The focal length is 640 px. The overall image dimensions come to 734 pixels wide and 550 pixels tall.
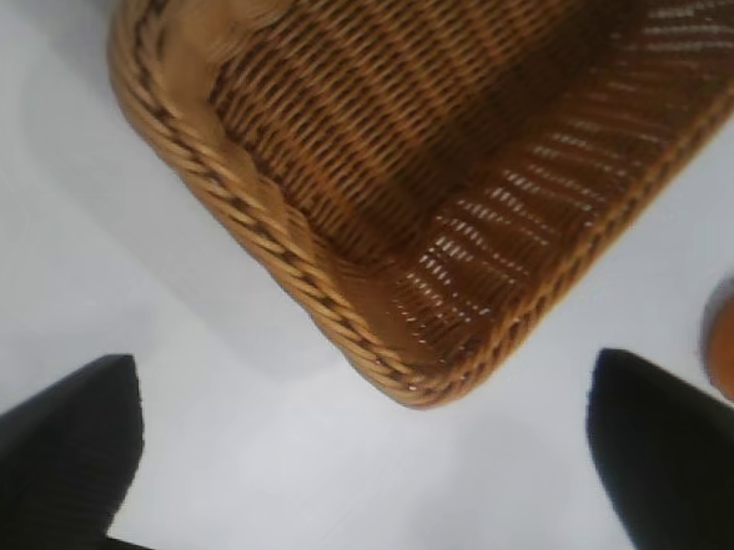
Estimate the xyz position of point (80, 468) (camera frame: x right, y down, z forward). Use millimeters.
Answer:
(-44, 30, 101)

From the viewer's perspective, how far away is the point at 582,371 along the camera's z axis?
0.379 meters

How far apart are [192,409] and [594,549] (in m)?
0.283

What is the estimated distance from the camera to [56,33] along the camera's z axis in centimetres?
25.0

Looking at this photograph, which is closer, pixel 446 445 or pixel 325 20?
pixel 325 20

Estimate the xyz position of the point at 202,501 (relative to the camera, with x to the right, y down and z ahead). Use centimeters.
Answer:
(-8.3, 11.4, 33.0)

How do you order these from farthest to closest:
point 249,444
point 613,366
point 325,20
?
point 249,444 > point 325,20 > point 613,366

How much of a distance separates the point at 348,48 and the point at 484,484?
10.21 inches

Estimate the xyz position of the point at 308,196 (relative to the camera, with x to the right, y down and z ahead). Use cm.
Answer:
(-2.5, -3.4, 27.4)

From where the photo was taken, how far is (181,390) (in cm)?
30.9

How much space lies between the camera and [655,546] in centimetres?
10.2

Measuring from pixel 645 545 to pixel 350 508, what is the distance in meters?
0.273

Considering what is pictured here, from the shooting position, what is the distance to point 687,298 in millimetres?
384

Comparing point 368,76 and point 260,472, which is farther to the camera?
point 260,472

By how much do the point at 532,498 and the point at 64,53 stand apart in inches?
13.54

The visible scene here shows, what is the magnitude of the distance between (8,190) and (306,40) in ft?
0.439

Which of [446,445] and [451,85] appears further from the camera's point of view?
[446,445]

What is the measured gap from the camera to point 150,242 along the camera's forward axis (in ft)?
0.933

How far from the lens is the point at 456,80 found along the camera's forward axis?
0.280 m

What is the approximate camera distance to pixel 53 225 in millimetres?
270

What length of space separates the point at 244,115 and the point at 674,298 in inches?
10.74

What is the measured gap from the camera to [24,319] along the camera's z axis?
0.914 feet

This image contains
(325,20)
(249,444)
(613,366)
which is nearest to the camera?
(613,366)
